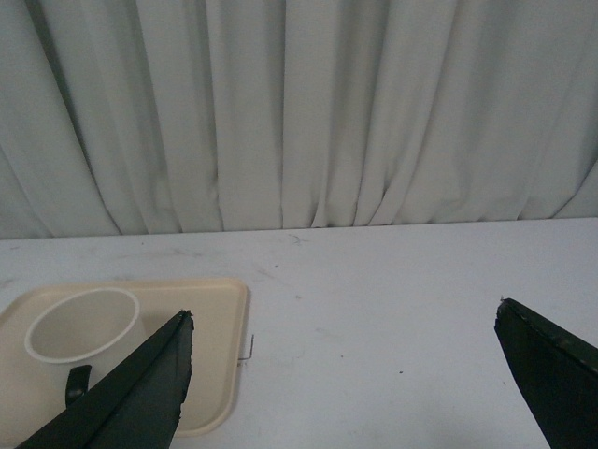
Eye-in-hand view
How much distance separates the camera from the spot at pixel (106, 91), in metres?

0.468

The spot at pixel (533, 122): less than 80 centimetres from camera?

yep

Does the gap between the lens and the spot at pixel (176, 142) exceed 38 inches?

nope

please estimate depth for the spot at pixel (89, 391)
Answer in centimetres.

7.0

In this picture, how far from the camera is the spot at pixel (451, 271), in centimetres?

54.2

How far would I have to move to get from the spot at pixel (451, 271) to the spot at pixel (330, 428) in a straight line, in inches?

12.0

